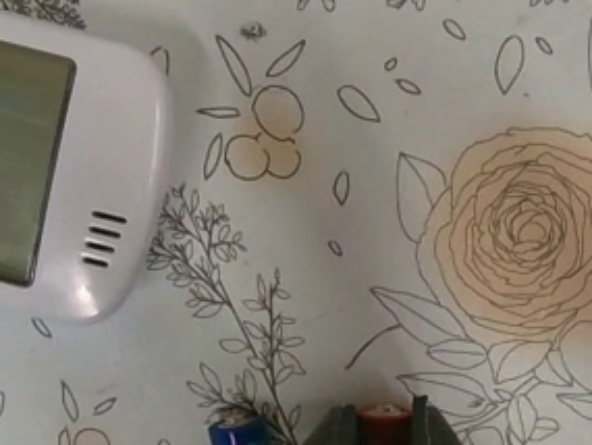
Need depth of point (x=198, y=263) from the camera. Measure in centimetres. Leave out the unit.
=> 15.3
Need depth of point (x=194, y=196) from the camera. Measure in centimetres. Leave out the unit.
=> 15.2
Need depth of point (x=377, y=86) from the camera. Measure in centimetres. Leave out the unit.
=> 14.8
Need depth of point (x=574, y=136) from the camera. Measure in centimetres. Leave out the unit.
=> 14.5
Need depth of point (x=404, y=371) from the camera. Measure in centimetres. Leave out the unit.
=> 15.0
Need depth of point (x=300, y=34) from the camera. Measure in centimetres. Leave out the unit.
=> 14.9
